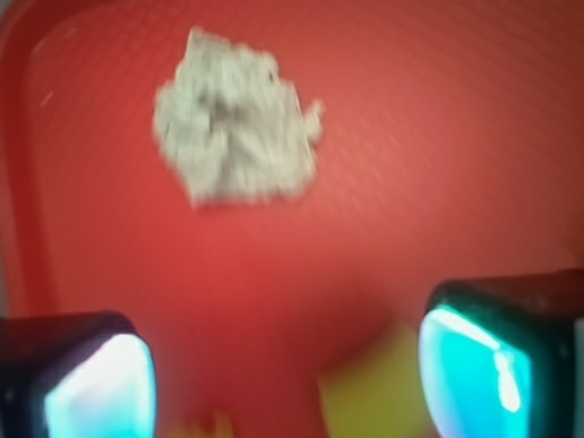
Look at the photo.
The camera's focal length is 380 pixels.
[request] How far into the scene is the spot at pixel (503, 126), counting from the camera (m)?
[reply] About 0.164 metres.
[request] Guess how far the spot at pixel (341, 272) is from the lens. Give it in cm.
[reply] That's 16.9 centimetres.
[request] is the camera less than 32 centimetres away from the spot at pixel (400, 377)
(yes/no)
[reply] yes
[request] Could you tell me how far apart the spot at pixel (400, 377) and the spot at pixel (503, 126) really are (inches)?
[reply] About 4.7 inches, straight-line.
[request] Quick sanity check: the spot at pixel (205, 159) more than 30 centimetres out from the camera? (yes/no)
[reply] no
